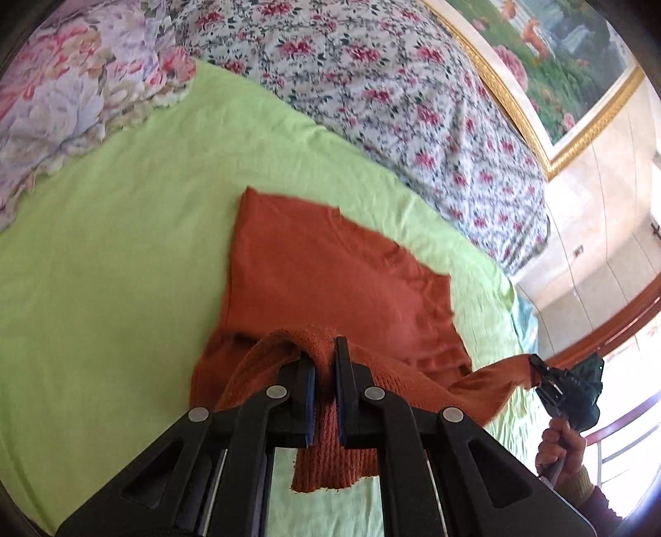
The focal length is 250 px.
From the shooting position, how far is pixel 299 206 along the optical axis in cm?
38.4

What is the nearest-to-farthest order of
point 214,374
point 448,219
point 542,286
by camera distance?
point 214,374 → point 448,219 → point 542,286

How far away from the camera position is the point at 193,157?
31.9 centimetres

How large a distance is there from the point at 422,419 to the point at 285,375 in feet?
0.17

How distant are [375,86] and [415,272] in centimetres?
36.4

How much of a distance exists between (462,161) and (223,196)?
516 mm

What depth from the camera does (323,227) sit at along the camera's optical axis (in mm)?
398

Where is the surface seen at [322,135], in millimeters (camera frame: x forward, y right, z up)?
(462, -7, 286)

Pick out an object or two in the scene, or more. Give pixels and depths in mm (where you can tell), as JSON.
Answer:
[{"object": "green sheet", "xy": [103, 269]}, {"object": "big-flower pillow", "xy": [62, 103]}, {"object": "sweater", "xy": [331, 273], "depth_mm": 355}]

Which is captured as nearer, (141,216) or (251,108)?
(141,216)

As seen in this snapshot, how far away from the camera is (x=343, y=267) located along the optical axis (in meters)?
0.38

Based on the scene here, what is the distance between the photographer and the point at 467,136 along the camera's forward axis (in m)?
0.45

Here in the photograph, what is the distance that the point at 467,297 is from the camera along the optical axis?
61.5 cm

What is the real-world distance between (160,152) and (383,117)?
1.302 feet

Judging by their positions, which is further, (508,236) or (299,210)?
(508,236)

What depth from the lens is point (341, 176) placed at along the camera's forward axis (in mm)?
483

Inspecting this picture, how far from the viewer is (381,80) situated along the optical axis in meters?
0.36

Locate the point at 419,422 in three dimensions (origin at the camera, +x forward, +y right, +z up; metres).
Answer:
(0.065, 0.028, -0.044)
